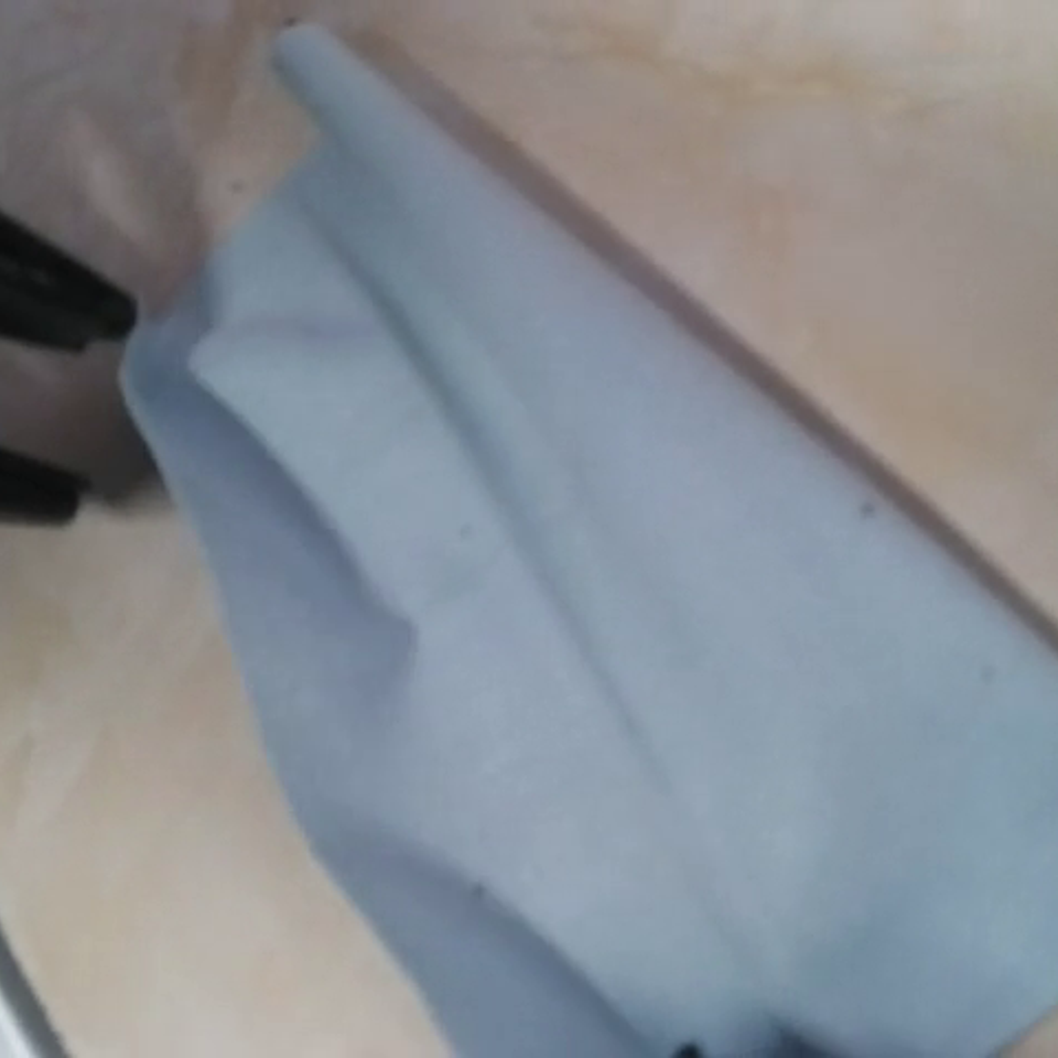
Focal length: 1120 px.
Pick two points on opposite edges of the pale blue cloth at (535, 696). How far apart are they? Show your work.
Physical span ≈ 7.0 cm
Edges: (356, 899), (783, 415)
Span in pixels = √((783 - 356)² + (899 - 415)²) = 645 px
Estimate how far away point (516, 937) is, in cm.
11.1
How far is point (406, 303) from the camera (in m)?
0.136
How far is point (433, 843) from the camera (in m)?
0.118
